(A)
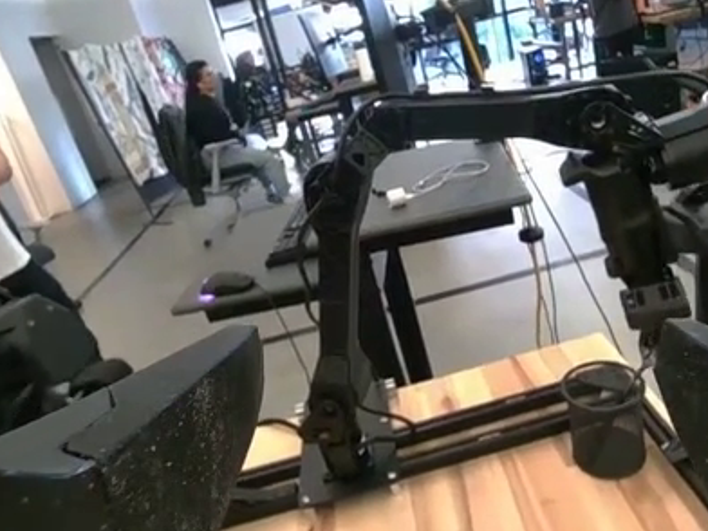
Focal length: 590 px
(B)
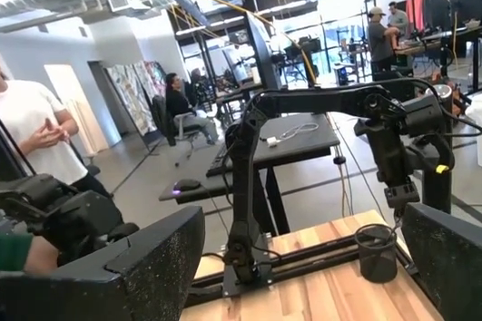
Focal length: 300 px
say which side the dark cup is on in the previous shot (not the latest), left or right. right
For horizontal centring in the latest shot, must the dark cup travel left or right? left
